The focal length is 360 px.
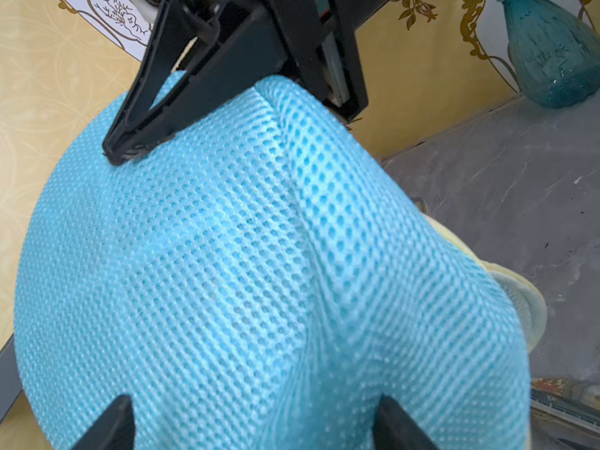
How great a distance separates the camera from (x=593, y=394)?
0.352m

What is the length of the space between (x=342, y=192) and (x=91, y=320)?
0.101m

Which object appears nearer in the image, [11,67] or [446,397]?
[446,397]

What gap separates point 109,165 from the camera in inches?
5.42

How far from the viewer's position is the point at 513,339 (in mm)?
114

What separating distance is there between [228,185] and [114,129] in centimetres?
6.3

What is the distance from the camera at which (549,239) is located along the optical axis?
0.465m

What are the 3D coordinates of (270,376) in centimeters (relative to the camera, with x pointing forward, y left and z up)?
(10.0, 0.9, -3.8)

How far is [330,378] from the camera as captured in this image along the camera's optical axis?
0.090 m

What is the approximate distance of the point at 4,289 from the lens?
0.442 m

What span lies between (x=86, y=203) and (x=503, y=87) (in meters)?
0.737

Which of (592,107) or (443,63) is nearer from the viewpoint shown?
(592,107)

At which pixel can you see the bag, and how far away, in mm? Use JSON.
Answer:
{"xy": [259, 289], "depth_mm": 103}

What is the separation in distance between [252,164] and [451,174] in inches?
23.44

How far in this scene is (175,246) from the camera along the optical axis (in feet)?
0.377

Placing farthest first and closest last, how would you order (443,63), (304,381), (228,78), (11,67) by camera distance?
(443,63) → (11,67) → (228,78) → (304,381)

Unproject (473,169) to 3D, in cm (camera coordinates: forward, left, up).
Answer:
(61.2, -26.4, 8.2)

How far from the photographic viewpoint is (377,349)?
0.092 meters
